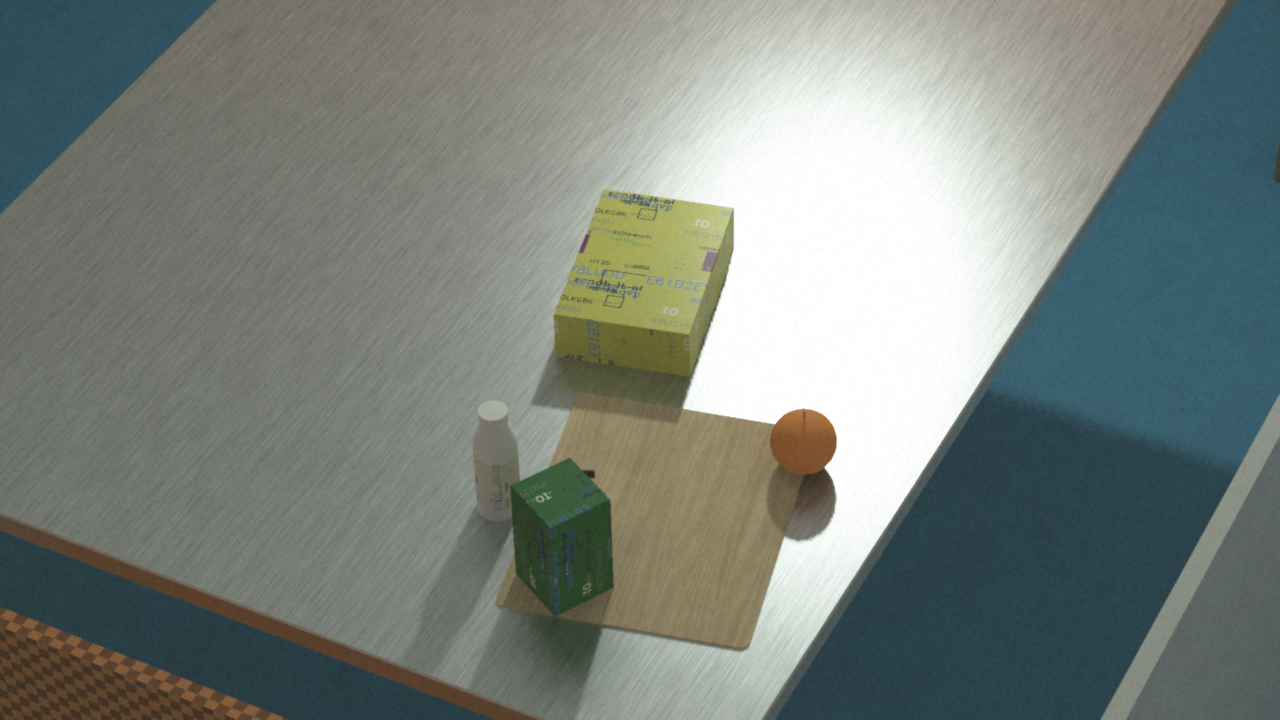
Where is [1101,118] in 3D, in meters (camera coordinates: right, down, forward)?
(0.536, -0.281, 3.924)

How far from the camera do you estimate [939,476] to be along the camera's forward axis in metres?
4.53

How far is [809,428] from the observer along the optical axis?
3452 mm

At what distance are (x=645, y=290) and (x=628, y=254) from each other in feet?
0.21

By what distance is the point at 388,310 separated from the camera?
3.70 metres

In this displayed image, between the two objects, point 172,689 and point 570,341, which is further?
point 570,341

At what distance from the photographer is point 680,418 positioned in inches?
140.09

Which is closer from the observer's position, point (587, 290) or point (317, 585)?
point (317, 585)

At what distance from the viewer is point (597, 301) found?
3611 mm

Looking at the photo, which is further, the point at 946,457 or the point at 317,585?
the point at 946,457

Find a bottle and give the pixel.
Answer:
(495, 461)

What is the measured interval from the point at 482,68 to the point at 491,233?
306 mm

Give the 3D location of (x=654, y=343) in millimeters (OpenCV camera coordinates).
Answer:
(15, -18, 3588)

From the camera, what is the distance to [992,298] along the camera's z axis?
369.3 cm

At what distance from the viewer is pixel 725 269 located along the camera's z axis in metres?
3.73

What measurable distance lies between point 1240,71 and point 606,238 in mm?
1798

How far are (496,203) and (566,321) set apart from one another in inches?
11.15

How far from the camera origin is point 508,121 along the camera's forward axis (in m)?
3.94
